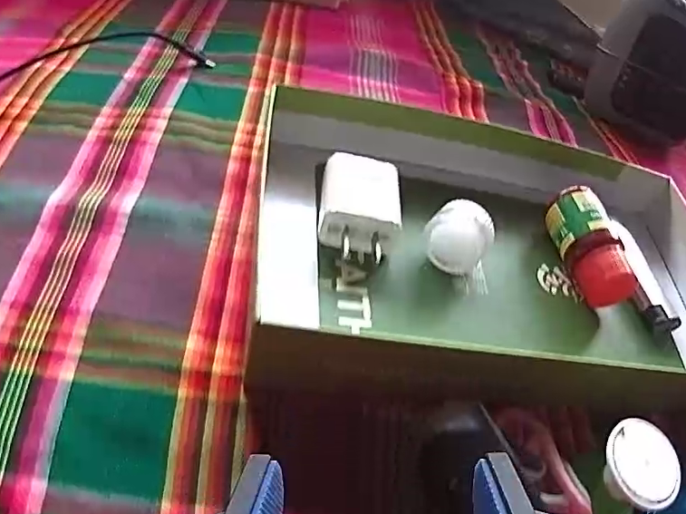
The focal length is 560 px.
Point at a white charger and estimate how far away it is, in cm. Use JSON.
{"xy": [362, 190], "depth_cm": 23.0}
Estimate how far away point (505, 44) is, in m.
0.48
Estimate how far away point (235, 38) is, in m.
0.34
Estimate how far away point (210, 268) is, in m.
0.21
